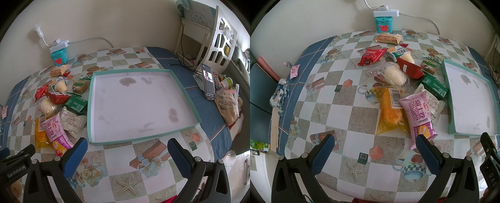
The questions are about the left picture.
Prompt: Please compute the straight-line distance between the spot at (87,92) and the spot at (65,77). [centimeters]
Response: 15.9 centimeters.

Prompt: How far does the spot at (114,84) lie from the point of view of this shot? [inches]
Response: 12.0 inches.

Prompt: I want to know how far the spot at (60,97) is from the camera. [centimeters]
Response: 22.3 centimeters.

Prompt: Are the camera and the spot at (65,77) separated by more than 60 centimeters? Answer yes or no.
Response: No.

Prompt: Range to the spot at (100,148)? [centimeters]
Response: 19.9 centimeters.

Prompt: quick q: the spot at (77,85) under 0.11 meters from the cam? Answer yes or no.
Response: No.

